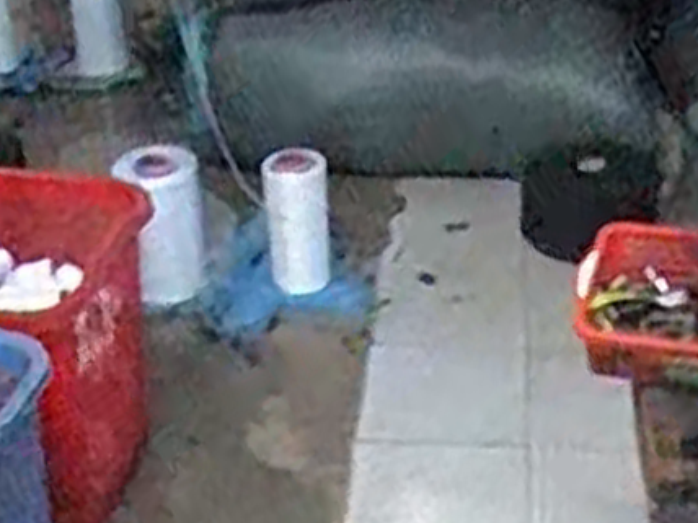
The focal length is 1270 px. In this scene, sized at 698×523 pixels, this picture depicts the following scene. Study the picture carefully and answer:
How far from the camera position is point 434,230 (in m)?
2.572

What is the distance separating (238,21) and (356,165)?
15.75 inches

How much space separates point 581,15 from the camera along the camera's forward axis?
2622mm

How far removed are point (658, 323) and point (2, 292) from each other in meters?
1.043

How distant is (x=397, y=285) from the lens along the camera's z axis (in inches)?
96.18

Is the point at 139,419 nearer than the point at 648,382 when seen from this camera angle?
No

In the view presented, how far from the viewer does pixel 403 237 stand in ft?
8.284

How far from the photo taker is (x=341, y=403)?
7.223 feet

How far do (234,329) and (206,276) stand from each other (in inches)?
6.24

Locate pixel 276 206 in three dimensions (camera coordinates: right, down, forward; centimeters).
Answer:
(-13.6, -10.2, 237.8)

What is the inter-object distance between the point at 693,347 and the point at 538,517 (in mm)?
823

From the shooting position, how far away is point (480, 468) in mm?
2011

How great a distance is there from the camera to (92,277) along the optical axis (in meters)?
1.746

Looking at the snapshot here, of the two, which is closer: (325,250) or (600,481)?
(600,481)

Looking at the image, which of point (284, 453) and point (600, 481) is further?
point (284, 453)

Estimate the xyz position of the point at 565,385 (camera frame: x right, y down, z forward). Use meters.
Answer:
(0.354, 0.205, 2.100)

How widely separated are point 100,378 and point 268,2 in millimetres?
1169

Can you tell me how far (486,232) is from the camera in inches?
98.10

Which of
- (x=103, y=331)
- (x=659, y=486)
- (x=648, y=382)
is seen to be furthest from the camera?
(x=103, y=331)

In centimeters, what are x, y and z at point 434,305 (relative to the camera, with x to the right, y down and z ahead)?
(15.7, 8.3, 236.2)

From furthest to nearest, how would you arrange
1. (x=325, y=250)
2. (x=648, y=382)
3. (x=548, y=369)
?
(x=325, y=250) > (x=548, y=369) > (x=648, y=382)

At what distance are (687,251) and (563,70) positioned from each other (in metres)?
1.512

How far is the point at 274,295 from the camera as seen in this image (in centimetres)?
243.3
